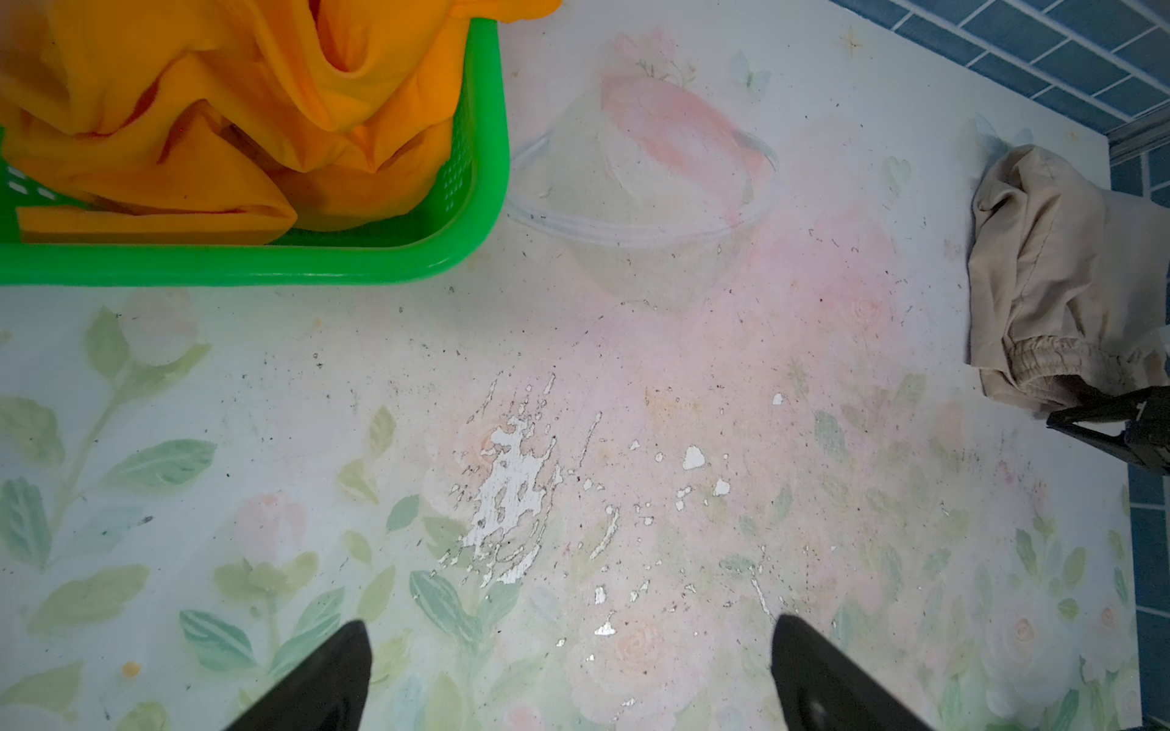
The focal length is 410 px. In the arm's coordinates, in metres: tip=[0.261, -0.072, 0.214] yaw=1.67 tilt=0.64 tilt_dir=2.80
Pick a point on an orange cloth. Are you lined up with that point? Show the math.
Orange cloth: at (197, 82)
Where the gripper would land if lowered straight down: (476, 506)
Offset right in the image ≈ -0.123 m
Offset up in the image ≈ 0.175 m
Image right, in the arm's axes = (cos(yaw), sin(yaw)) = (cos(1.67), sin(1.67)) = (-0.099, 0.995)
Image up, in the arm's axes = (-sin(yaw), cos(yaw)) = (-0.995, -0.099)
Move = offset right * image right + offset up * image up = -0.123 * (-0.099, 0.995) + 0.175 * (-0.995, -0.099) = (-0.162, -0.140) m
New position = tip + move = (0.261, -0.072) + (-0.162, -0.140) = (0.099, -0.212) m
Distance to move = sqrt((-0.162)^2 + (-0.140)^2) = 0.214 m
Lined up (within 0.02 m)? 0.214 >= 0.02, so no
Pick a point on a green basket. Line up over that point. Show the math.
Green basket: at (343, 262)
Where the gripper would land if lowered straight down: (476, 506)
Offset right in the image ≈ -0.072 m
Offset up in the image ≈ 0.118 m
Image right, in the arm's axes = (cos(yaw), sin(yaw)) = (cos(1.67), sin(1.67)) = (-0.099, 0.995)
Image up, in the arm's axes = (-sin(yaw), cos(yaw)) = (-0.995, -0.099)
Move = offset right * image right + offset up * image up = -0.072 * (-0.099, 0.995) + 0.118 * (-0.995, -0.099) = (-0.110, -0.083) m
New position = tip + move = (0.261, -0.072) + (-0.110, -0.083) = (0.151, -0.155) m
Distance to move = sqrt((-0.110)^2 + (-0.083)^2) = 0.138 m
Lined up already (within 0.02 m)? 0.138 >= 0.02, so no
